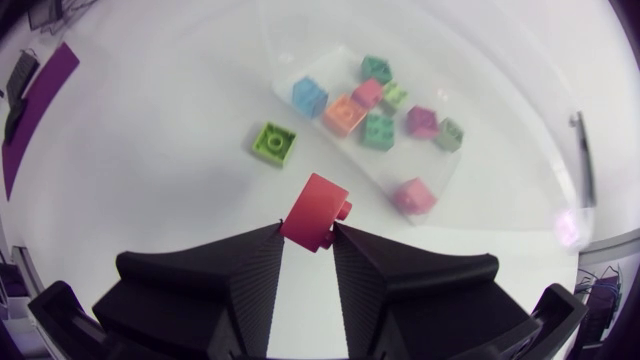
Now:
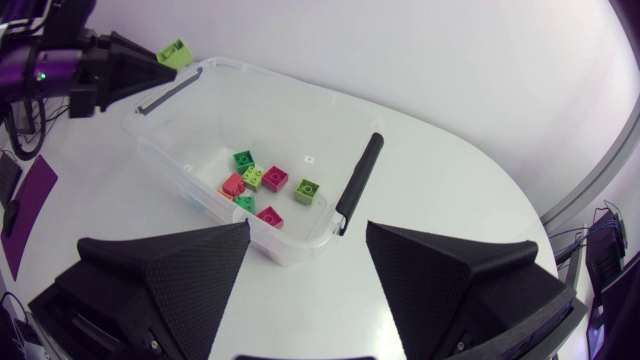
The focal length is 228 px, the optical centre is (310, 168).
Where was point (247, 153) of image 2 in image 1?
[384, 62]
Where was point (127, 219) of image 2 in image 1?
[175, 117]
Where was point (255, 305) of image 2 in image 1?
hidden
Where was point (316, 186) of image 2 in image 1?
[461, 132]
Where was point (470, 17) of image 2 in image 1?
out of view
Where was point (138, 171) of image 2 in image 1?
[204, 51]
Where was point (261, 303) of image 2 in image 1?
hidden
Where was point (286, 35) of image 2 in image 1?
out of view
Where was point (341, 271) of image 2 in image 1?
[464, 244]
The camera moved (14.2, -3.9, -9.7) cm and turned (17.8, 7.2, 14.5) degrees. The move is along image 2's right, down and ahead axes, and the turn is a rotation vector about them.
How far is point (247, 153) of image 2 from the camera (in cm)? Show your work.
Same point in image 1: (384, 62)
Lens distortion: too large to triangulate
Depth by eye ≈ 39.5 cm
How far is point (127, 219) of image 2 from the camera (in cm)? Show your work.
Same point in image 1: (175, 117)
Lens distortion: too large to triangulate
Depth by eye ≈ 29.6 cm
